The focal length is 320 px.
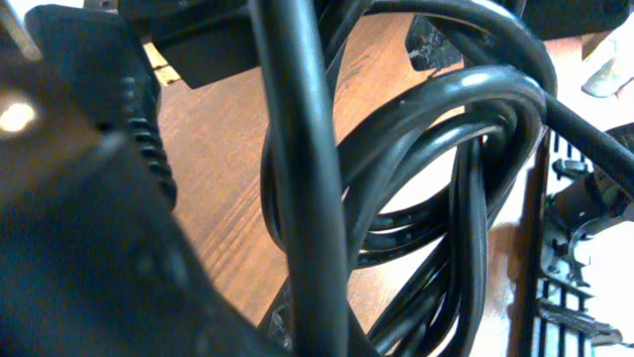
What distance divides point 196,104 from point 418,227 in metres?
0.433

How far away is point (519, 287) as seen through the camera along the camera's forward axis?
0.385m

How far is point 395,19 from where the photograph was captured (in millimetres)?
653

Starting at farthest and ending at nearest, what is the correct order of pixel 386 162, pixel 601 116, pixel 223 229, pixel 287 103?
1. pixel 601 116
2. pixel 223 229
3. pixel 386 162
4. pixel 287 103

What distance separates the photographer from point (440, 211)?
0.406 feet

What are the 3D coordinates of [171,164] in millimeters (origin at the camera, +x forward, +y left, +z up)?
(417, 190, 19)

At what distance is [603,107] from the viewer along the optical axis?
1.922 feet

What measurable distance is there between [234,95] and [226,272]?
0.270 metres

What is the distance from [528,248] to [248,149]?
0.393 metres

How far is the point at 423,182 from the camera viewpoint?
44.7 cm

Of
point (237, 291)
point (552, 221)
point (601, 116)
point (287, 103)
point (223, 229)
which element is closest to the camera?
point (287, 103)

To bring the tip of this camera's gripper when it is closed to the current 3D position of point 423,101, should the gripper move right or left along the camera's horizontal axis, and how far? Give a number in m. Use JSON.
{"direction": "right", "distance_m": 0.027}

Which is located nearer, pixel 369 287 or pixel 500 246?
pixel 369 287

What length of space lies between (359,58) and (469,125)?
515mm

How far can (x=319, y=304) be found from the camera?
0.174ft

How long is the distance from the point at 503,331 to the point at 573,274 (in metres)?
0.109

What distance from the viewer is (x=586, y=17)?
145 millimetres

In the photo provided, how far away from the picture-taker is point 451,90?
8.0 cm

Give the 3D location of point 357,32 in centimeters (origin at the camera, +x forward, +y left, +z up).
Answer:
(61.5, -7.6, 28.1)

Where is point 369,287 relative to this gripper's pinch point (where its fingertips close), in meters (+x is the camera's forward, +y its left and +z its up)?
(0.268, -0.060, -0.088)

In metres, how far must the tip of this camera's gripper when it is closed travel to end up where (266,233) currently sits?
0.295

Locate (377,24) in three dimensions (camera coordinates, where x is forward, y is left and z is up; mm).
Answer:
(637, -120, 308)

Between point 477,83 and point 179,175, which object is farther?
point 179,175

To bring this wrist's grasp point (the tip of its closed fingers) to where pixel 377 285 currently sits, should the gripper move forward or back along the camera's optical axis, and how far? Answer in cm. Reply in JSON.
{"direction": "forward", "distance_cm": 27.0}

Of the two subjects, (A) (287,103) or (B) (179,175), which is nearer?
(A) (287,103)

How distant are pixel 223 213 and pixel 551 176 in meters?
0.449

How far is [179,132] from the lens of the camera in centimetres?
44.5
